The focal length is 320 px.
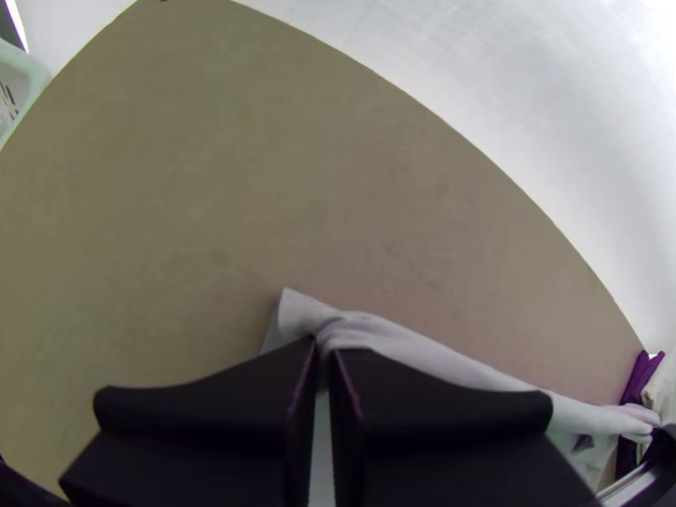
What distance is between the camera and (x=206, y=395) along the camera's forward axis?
0.153 feet

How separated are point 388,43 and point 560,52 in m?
0.160

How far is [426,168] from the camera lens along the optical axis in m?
0.243

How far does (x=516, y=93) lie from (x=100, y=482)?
1.159ft

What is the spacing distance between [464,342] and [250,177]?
19.3 cm

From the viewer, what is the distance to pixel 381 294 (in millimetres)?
208

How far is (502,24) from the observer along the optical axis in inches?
7.53

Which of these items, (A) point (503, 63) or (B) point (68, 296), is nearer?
(B) point (68, 296)

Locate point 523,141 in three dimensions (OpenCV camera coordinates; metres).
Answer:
(0.203, -0.122, 0.296)

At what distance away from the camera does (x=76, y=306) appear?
13.5cm

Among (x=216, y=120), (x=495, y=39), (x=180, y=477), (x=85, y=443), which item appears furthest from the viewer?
(x=495, y=39)

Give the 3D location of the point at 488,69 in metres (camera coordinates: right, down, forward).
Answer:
(0.140, -0.168, 0.240)

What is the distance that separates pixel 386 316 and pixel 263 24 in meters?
0.246

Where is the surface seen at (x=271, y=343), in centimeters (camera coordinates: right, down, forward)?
(-3.7, 5.0, 17.4)

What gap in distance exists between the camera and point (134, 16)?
170mm

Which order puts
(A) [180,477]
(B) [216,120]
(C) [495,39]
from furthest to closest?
(C) [495,39], (B) [216,120], (A) [180,477]

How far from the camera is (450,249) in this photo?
23.8cm

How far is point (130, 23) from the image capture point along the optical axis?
0.553 feet

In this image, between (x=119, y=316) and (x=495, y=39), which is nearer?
(x=119, y=316)

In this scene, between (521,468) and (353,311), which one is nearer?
(521,468)

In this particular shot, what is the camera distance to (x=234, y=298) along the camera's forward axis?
172 millimetres

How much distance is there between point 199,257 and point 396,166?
0.151 metres

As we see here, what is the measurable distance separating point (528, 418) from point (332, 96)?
0.767ft
